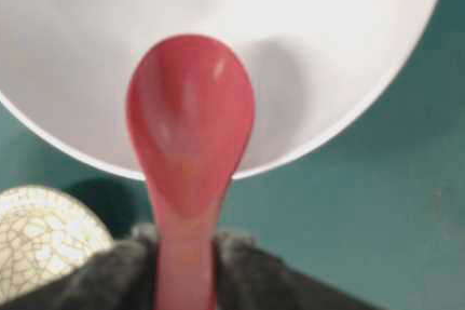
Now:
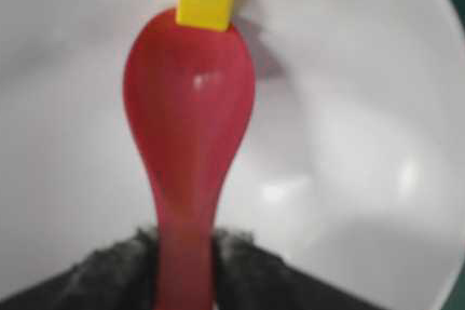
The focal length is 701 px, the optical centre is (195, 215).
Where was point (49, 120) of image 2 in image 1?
out of view
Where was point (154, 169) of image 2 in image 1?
moved
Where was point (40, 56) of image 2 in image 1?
out of view
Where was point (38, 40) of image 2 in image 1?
out of view
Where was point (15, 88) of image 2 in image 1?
out of view
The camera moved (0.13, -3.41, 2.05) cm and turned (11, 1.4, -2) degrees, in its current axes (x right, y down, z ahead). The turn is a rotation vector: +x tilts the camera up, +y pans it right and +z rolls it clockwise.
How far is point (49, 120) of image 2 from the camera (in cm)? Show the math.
Same point in image 1: out of view, so can't triangulate
Depth ≈ 23.6 cm
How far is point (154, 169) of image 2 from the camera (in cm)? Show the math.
Same point in image 1: it moved, so can't triangulate
Depth ≈ 17.5 cm
